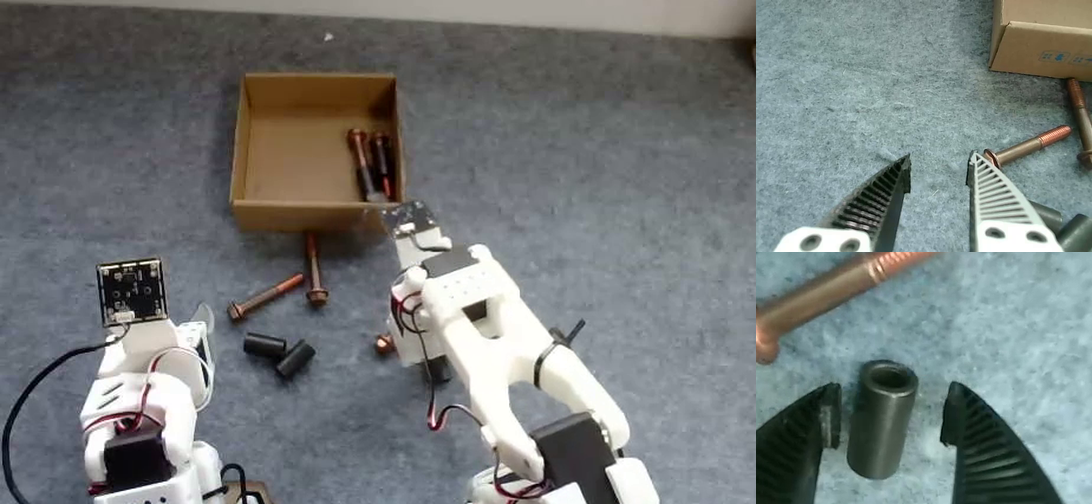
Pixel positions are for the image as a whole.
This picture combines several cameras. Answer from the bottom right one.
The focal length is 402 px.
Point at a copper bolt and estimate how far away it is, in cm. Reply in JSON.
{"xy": [837, 287], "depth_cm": 10.5}
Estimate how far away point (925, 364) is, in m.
0.125
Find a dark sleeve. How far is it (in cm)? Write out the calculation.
Pixel: (883, 418)
Edges: (869, 478), (892, 361)
Size in the image = sqrt((892 - 869)**2 + (478 - 361)**2) = 119 px
True size ~ 3.6 cm
Depth = focal length * true size / size in the image = 402 * 3.6 / 119 = 12.2 cm
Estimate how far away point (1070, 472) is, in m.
0.144
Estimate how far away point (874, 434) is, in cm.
11.5
